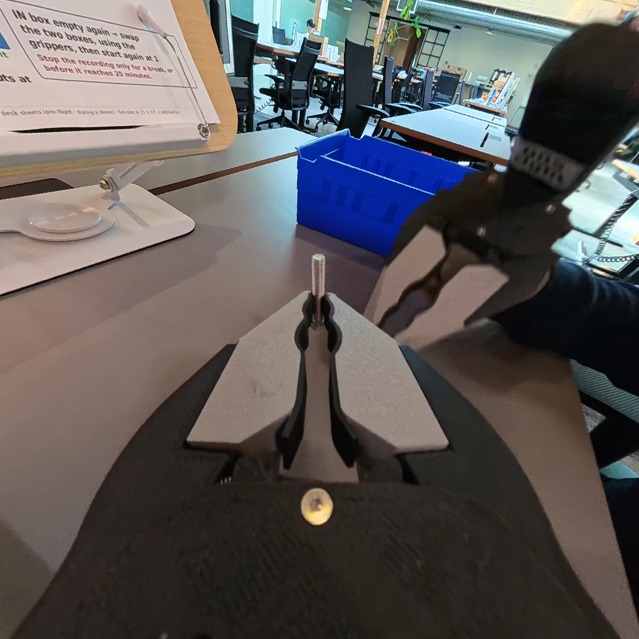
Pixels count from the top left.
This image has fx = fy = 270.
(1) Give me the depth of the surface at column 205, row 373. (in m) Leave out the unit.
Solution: 0.083
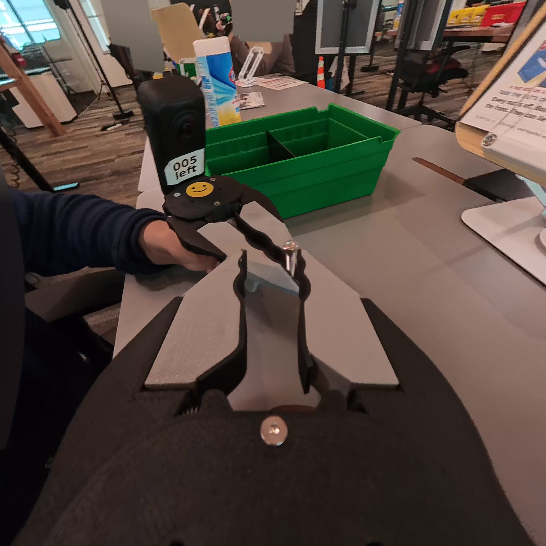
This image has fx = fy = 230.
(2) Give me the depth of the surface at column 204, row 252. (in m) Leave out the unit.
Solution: 0.183
